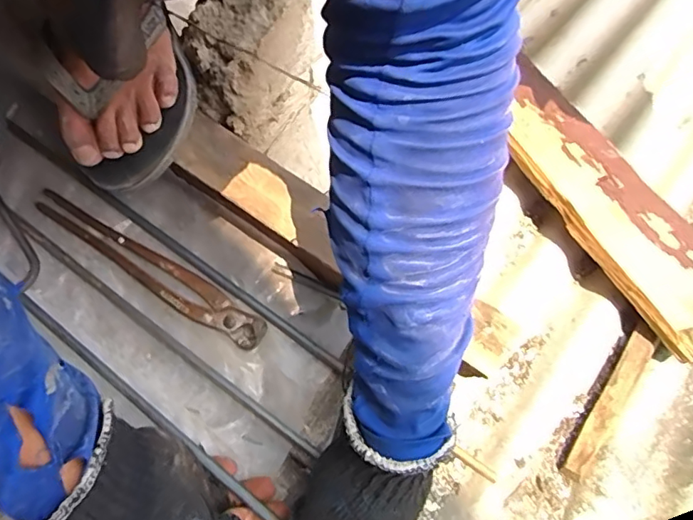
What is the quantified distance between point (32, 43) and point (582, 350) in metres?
0.59

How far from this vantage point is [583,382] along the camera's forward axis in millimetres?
539

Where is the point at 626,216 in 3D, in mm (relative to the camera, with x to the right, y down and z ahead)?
(285, -44, 559)

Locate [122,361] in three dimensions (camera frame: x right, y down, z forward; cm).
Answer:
(-18.7, 8.5, 42.8)

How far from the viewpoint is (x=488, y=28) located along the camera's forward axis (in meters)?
0.21

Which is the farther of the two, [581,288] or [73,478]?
[581,288]

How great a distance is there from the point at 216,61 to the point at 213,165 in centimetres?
8.1

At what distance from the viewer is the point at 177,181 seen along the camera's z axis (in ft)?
1.57

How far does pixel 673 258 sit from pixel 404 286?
0.41m

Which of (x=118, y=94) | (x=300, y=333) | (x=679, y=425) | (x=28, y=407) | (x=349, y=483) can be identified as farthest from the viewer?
(x=679, y=425)

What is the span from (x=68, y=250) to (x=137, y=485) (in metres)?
0.25

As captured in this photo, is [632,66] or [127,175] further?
[632,66]

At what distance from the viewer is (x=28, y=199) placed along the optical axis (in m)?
0.47

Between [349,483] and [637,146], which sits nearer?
[349,483]

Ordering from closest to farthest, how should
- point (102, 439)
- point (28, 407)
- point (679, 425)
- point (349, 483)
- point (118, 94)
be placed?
point (28, 407)
point (102, 439)
point (349, 483)
point (118, 94)
point (679, 425)

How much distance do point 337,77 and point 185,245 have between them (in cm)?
26.6

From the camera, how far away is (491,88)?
0.22 metres

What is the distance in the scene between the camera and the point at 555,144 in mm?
579

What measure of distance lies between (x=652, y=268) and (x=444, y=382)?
1.170 ft

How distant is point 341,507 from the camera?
1.012 ft

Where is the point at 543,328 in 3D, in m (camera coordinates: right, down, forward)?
(0.202, 0.071, 0.560)

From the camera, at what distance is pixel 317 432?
426 mm

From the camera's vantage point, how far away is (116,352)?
1.414 feet
